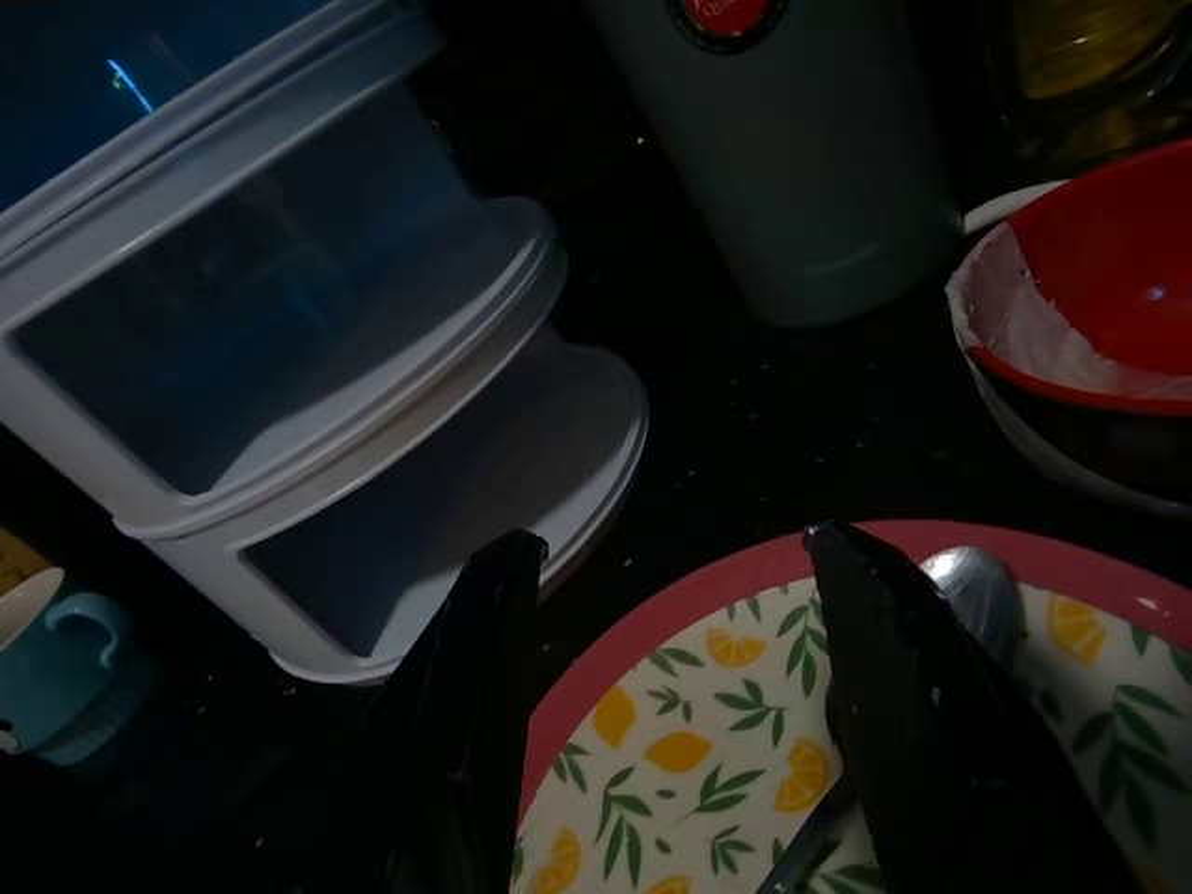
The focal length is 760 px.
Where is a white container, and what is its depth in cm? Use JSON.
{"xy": [254, 298], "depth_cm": 39.2}
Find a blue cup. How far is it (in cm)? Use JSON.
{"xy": [77, 678], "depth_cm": 39.1}
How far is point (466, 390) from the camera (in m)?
0.275
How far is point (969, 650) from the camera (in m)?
0.077
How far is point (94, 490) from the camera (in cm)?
28.1
